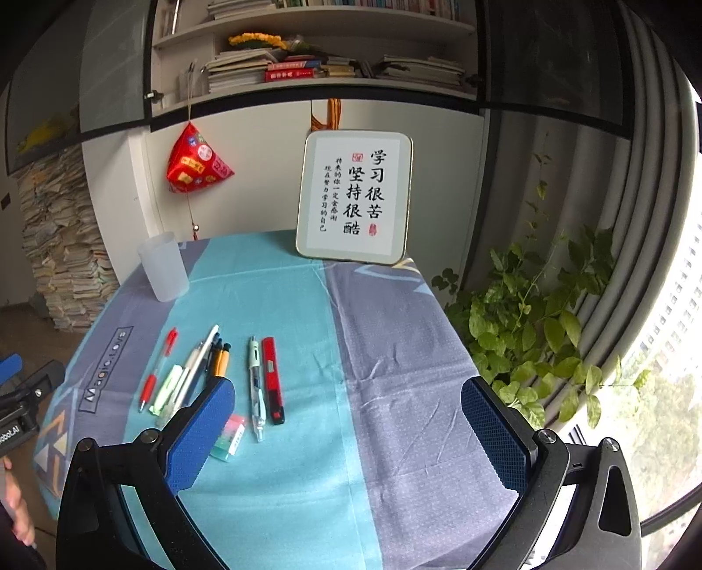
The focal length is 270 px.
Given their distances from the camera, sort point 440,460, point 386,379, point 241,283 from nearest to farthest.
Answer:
point 440,460
point 386,379
point 241,283

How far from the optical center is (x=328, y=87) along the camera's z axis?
1.842 feet

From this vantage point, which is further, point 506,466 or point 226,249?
point 226,249

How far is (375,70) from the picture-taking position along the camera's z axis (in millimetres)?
659

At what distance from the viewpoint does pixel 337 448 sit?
209 mm

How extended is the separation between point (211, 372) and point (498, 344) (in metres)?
0.472

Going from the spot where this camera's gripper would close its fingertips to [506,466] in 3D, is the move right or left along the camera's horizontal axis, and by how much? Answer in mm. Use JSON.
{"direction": "right", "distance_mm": 49}

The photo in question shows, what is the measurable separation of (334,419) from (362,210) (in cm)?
33.5

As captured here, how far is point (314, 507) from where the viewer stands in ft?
0.539

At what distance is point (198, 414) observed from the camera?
0.077 meters

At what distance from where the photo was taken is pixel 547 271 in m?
0.487

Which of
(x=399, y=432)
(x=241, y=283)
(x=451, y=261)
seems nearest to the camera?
(x=399, y=432)

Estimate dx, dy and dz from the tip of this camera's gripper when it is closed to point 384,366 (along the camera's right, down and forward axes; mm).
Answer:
(37, 35, 154)

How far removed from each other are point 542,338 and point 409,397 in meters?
0.462

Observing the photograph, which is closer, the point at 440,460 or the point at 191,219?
the point at 440,460

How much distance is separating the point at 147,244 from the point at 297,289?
0.270 meters

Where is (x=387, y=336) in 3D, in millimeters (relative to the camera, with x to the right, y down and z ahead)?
(47, 44, 321)

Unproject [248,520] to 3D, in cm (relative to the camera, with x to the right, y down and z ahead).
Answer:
(-7.9, 17.3, 14.9)

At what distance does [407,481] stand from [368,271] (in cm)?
32.0

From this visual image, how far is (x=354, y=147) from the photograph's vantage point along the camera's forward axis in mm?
418

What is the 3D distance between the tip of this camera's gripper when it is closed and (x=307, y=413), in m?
0.134

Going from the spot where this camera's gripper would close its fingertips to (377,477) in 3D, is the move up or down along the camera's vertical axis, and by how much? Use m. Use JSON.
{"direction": "down", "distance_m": 0.109}

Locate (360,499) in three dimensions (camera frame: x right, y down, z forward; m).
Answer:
(0.009, 0.157, 0.171)

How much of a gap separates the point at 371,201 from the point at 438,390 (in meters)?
0.318

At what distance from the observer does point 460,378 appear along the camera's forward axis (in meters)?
0.264

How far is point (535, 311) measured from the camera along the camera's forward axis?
0.477m

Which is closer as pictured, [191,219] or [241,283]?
[241,283]
